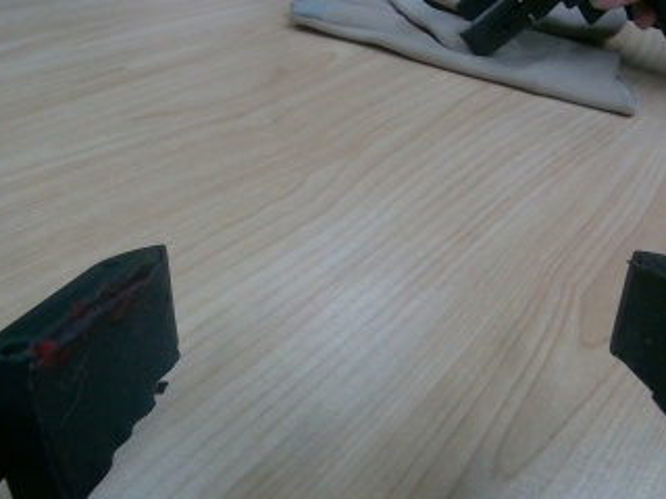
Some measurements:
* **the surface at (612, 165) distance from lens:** 230 mm
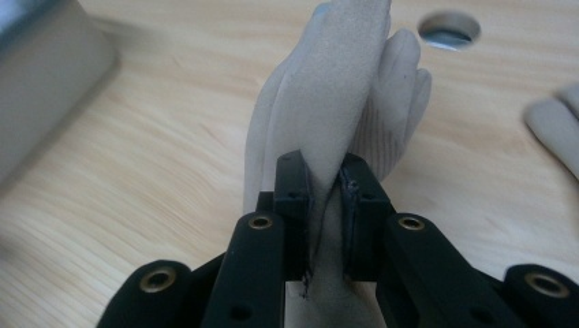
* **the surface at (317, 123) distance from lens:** 101 mm
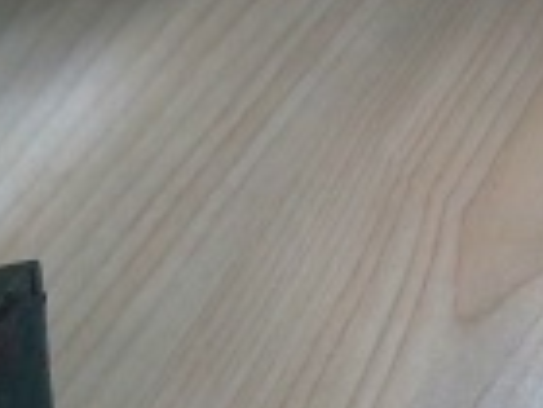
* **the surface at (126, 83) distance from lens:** 181 mm
